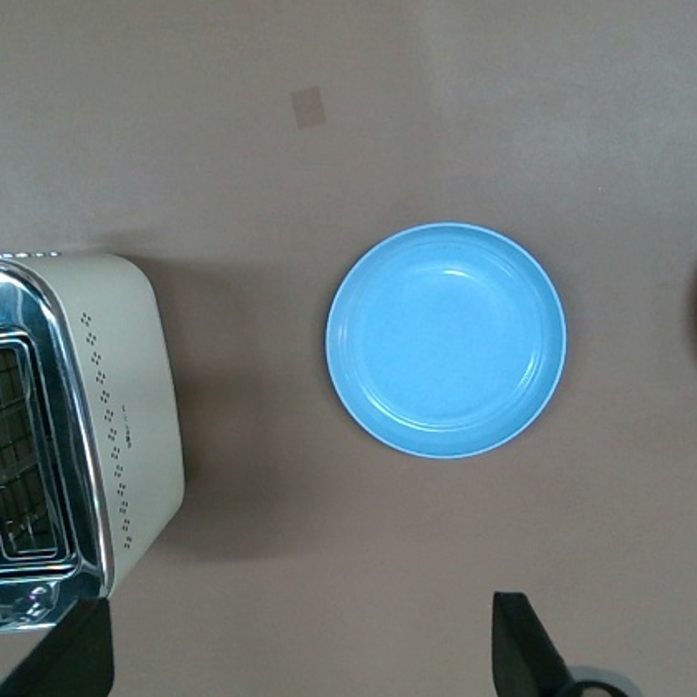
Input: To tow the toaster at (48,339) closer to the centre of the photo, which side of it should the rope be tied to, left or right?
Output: right
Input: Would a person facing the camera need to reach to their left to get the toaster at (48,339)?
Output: no
